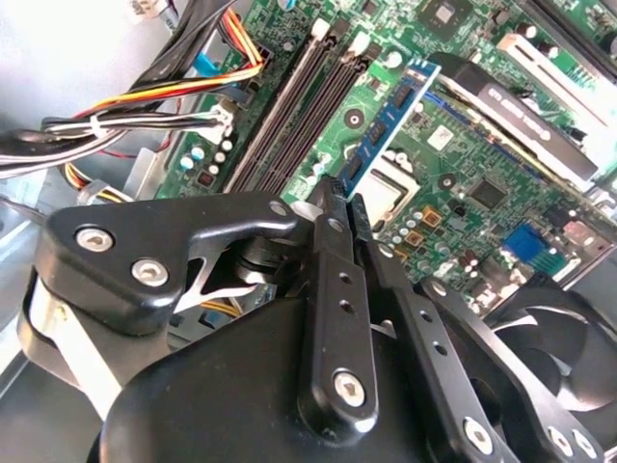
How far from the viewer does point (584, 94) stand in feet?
0.68

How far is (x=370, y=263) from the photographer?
0.12 meters

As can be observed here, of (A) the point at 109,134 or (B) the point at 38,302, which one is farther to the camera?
(A) the point at 109,134

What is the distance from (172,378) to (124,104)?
0.494 feet

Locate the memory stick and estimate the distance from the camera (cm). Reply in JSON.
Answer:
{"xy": [390, 120], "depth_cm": 15.0}

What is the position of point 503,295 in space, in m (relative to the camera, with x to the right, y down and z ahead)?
(0.131, 0.045, 0.253)

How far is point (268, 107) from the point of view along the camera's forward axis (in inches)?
8.60

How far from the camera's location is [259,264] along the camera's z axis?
114 mm

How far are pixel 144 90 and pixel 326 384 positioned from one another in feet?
0.52

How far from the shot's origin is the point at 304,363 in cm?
6.9

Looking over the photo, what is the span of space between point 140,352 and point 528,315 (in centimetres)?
23.3

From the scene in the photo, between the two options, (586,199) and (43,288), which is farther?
(586,199)

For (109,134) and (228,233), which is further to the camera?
(109,134)

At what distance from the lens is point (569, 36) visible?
0.652 ft

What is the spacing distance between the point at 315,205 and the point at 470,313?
0.219ft

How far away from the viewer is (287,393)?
67 millimetres

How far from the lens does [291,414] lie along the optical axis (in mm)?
63

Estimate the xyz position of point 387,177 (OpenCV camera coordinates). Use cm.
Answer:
(5.1, -3.2, 24.4)
